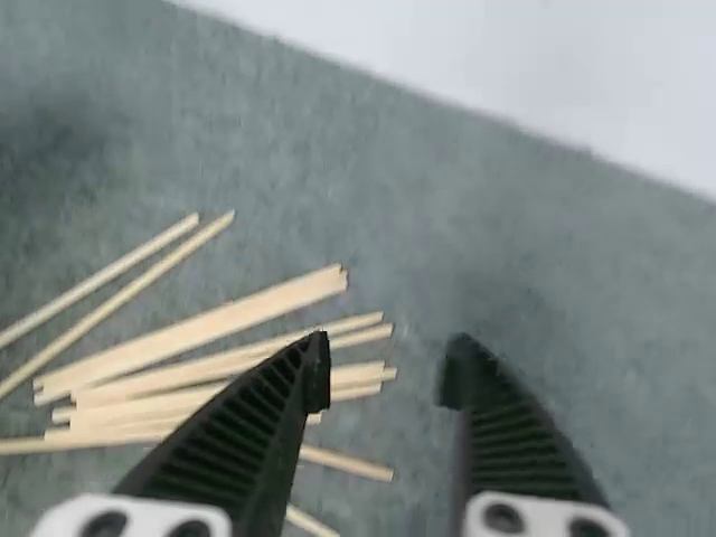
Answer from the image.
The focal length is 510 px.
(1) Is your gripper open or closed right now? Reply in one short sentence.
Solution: My gripper is open, with a gap between its two fingers.
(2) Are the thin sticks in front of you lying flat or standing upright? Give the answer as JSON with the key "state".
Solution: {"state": "lying flat"}
(3) distance from camera to the loose chopsticks seen at column 210, row 367? Round it. Spell it out.
Solution: thirty-one centimetres
(4) I want to know how far the surface at column 43, row 216 is from the camera. Round it. Spell it out.
Solution: thirty-three centimetres
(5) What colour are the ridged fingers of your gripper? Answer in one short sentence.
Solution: The ridged fingers are black.
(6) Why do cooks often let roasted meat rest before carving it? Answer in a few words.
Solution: So it keeps more of its juices.
